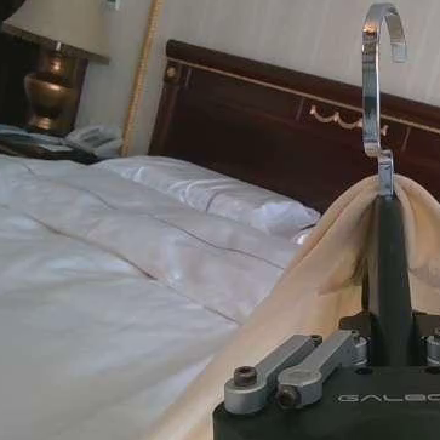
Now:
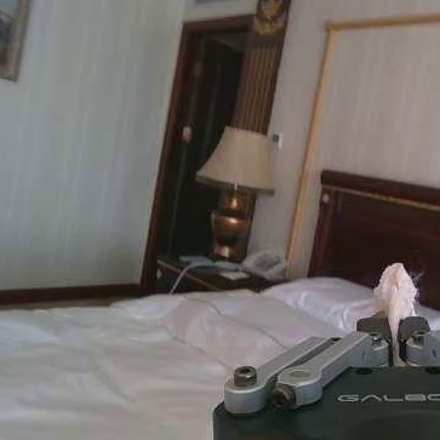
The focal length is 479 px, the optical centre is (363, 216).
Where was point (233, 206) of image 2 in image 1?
[55, 70]
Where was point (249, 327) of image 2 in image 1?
[70, 186]
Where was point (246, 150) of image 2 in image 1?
[73, 1]
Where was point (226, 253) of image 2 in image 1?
[45, 126]
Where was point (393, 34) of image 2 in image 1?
out of view
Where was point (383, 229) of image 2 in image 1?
[234, 110]
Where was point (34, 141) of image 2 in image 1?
out of view
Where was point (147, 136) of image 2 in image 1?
out of view
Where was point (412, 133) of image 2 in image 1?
[272, 10]
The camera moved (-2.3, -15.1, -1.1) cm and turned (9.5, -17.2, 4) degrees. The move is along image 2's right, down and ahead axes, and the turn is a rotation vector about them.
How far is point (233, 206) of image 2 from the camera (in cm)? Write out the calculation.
Match in image 1: (55, 70)
Lens distortion: too large to triangulate
Estimated depth ≈ 265.9 cm
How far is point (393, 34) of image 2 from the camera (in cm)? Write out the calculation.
Match in image 1: out of view, so can't triangulate
Estimated depth ≈ 235.3 cm
